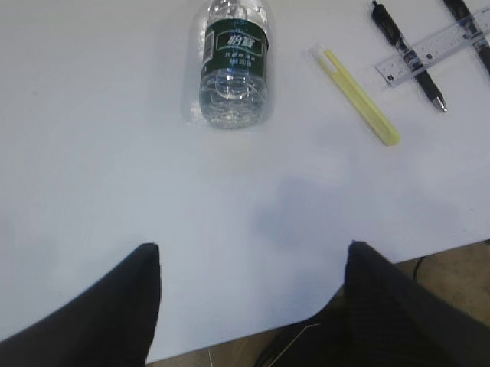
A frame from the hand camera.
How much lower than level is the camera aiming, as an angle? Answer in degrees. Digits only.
72
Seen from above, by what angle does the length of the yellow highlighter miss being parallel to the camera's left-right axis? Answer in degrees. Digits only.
59
